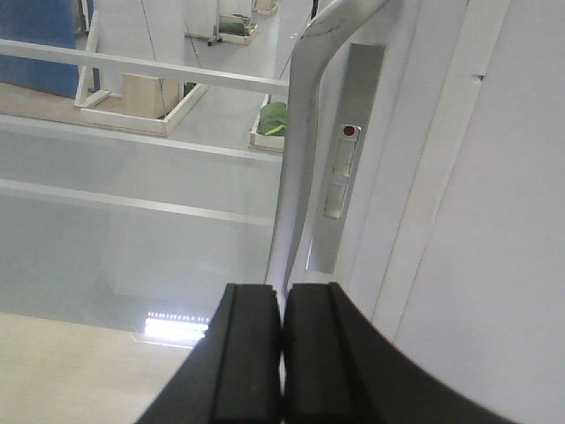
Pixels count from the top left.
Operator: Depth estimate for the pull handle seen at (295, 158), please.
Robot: About 33.1 centimetres
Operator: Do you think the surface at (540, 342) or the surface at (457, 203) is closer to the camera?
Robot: The surface at (457, 203)
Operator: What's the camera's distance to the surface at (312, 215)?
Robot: About 38.6 centimetres
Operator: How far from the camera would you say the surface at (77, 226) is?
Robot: About 42.0 centimetres
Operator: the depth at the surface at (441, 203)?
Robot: About 39.1 centimetres
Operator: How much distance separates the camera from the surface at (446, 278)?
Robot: About 43.0 centimetres
